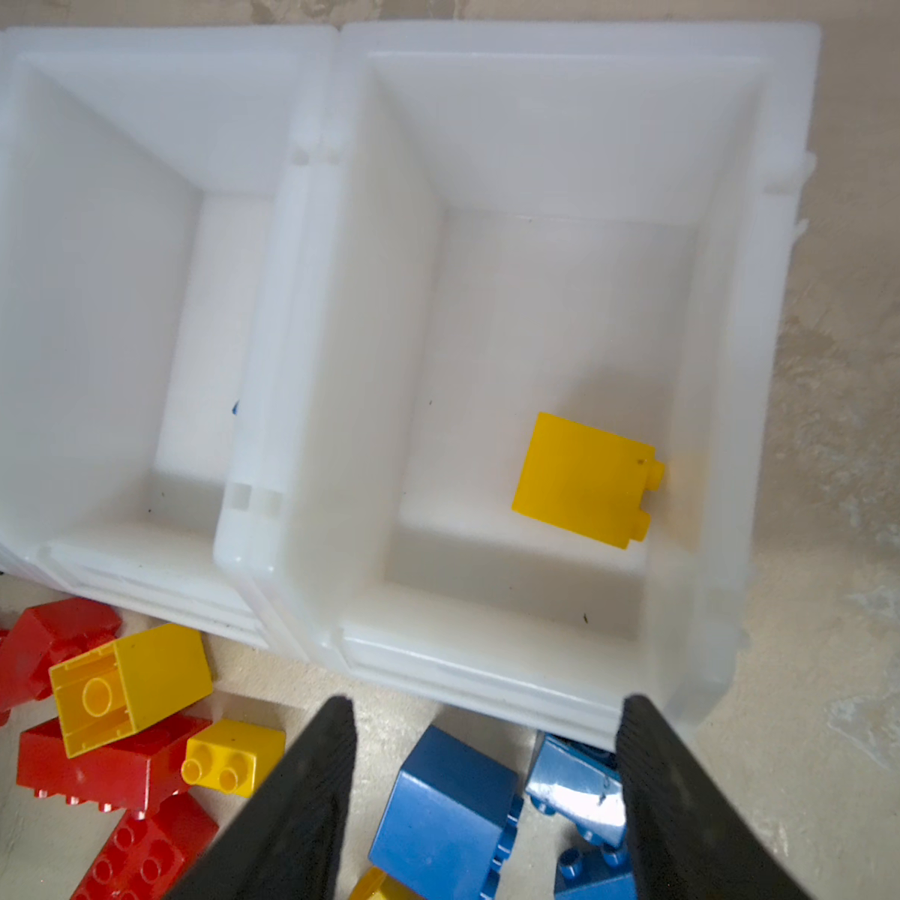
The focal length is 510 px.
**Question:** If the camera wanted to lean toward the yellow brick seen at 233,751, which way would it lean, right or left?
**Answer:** Left

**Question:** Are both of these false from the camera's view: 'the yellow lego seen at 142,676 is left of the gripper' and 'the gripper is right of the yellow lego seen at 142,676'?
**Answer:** No

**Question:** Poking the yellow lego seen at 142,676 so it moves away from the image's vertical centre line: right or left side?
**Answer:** Right

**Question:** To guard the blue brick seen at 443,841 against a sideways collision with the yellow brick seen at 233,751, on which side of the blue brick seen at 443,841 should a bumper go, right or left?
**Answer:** Left

